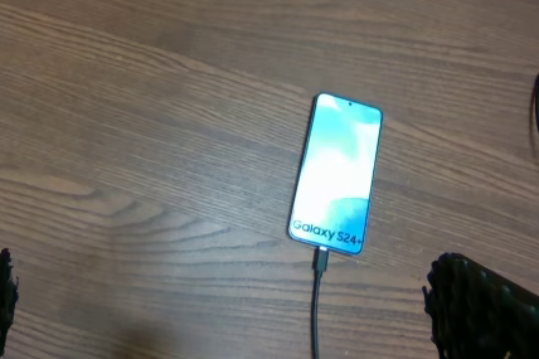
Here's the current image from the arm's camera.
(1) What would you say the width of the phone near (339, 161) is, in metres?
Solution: 0.074
